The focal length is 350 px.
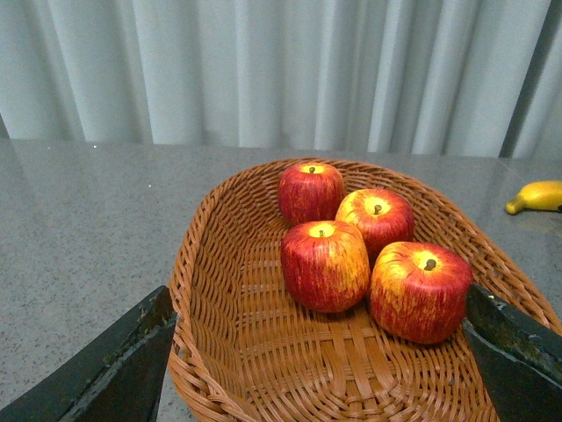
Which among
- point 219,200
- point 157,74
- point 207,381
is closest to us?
point 207,381

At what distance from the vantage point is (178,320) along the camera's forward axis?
199 mm

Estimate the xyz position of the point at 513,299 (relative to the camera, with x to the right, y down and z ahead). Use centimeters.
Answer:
(15.1, 5.4, 22.6)

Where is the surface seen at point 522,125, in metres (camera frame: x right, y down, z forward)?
(0.429, -0.161, 0.615)

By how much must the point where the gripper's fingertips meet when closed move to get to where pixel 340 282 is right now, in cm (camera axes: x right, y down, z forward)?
(3.4, 2.6, 14.9)

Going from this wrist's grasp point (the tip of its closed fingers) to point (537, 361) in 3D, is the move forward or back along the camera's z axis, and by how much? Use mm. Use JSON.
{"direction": "back", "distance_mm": 27}

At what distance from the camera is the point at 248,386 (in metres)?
0.222

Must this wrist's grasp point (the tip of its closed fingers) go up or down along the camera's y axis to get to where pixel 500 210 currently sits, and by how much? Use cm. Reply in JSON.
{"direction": "up", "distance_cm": 2.9}

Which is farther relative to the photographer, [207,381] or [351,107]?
[351,107]

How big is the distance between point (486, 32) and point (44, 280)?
2.294ft

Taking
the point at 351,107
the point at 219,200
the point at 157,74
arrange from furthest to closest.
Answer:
the point at 351,107 → the point at 157,74 → the point at 219,200

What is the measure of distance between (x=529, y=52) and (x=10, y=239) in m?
0.755

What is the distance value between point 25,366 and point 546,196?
576mm

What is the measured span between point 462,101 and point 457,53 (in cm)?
9.4

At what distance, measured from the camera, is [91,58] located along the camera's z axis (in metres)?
0.601

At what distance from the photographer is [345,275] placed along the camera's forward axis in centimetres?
25.1

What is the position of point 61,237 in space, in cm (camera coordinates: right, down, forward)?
(-24.7, 2.4, 39.0)

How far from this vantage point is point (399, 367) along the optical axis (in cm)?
23.9

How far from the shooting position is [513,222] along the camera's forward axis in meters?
0.434

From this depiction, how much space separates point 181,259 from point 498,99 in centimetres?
59.8

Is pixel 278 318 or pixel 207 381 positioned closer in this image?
pixel 207 381

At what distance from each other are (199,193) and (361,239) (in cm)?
28.1

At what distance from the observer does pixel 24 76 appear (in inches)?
24.41

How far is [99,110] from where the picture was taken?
64.5 cm

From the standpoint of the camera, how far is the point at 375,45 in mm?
582

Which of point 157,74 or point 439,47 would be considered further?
point 157,74

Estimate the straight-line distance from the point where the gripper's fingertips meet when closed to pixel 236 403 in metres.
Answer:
0.089
